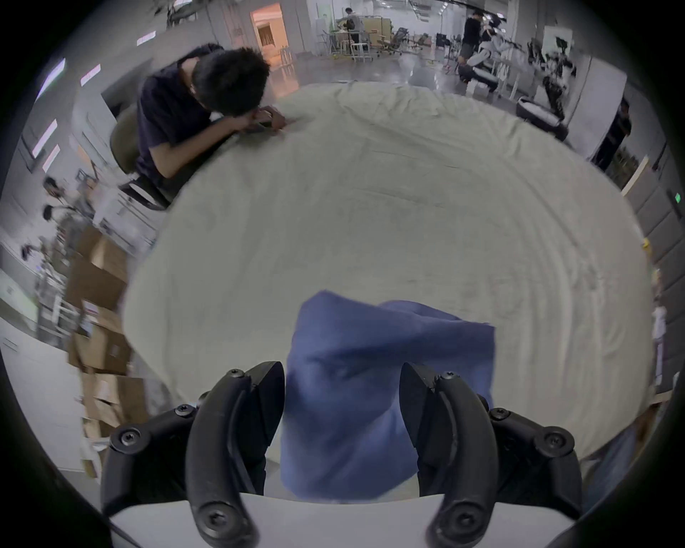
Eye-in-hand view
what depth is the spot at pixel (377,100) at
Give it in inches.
19.8 in.
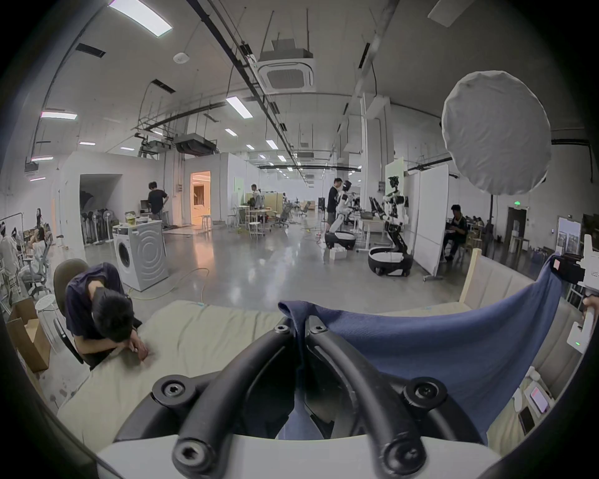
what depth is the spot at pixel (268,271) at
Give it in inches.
109.7 in.
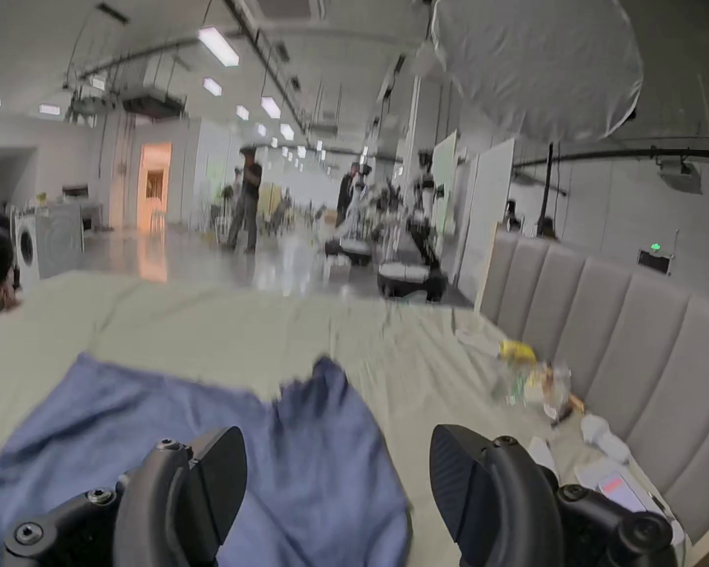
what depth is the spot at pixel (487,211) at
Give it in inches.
108.8 in.
